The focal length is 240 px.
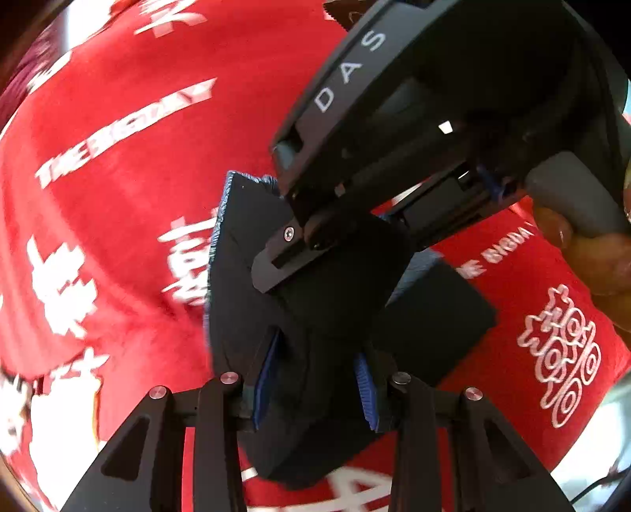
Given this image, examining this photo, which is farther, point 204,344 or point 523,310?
point 204,344

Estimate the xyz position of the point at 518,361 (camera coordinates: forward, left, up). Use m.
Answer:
(0.228, -0.270, -0.127)

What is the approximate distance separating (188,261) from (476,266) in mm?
456

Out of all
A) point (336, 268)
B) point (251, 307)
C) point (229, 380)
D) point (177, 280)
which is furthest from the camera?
point (177, 280)

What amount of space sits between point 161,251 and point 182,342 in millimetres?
159

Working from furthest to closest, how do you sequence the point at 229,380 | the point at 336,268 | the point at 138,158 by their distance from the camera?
the point at 138,158, the point at 336,268, the point at 229,380

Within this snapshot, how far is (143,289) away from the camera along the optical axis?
12.29 inches

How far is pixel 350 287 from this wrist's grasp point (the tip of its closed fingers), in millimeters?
43

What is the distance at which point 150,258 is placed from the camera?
0.313 meters

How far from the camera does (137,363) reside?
329 mm

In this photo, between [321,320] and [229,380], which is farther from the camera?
[321,320]

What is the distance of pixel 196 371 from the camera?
1.074 ft

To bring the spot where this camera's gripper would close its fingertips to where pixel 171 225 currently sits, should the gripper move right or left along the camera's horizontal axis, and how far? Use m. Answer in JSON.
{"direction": "left", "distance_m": 0.216}

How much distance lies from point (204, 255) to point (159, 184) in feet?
0.424

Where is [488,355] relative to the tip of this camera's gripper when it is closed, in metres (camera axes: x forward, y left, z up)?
(0.116, -0.222, -0.079)

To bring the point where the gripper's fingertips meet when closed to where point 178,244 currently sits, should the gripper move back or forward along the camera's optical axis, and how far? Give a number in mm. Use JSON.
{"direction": "forward", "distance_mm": 194}

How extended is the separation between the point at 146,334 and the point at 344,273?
45.0cm

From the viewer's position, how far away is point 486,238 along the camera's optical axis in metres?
0.368

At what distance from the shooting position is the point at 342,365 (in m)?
0.101

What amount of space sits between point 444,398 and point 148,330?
0.488 meters

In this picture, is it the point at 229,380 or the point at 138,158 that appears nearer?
the point at 229,380

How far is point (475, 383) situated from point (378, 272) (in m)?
0.256

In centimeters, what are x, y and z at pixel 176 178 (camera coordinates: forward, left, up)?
(28.8, 20.2, 12.7)

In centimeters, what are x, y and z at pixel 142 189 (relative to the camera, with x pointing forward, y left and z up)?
(27.5, 25.6, 11.5)

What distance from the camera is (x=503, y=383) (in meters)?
0.216

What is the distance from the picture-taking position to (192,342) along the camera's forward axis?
14.24 inches

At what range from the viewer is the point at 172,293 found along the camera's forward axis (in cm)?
33.7
